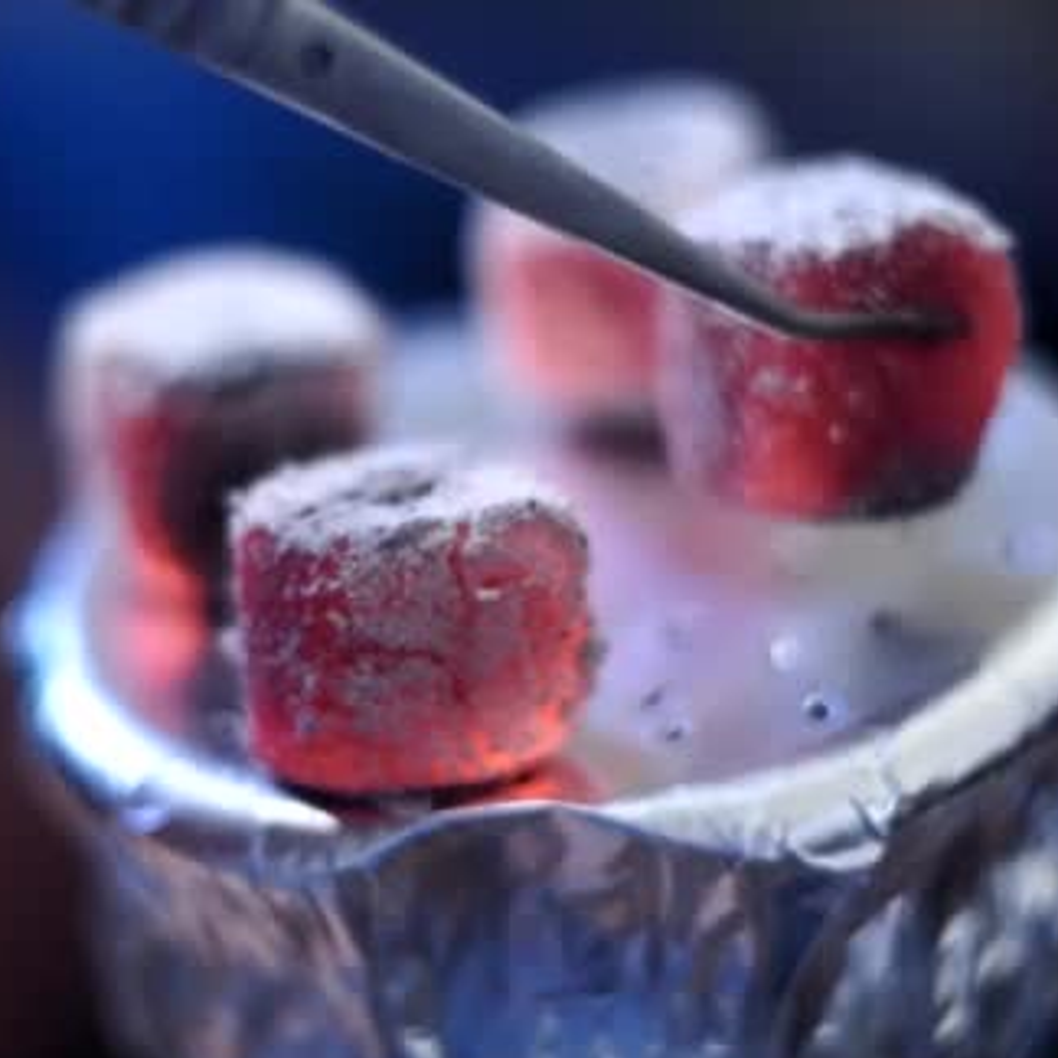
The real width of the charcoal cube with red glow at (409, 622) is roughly 24 mm.
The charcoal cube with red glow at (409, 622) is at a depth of 205 mm.
